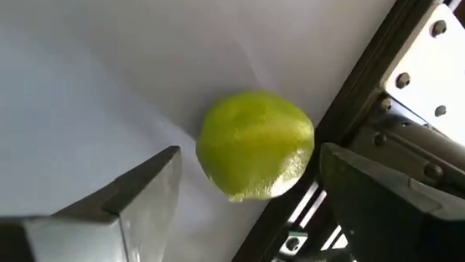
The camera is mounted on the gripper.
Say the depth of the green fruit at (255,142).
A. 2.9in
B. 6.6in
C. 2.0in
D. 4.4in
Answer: D
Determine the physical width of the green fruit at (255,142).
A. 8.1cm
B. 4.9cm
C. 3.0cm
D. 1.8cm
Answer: B
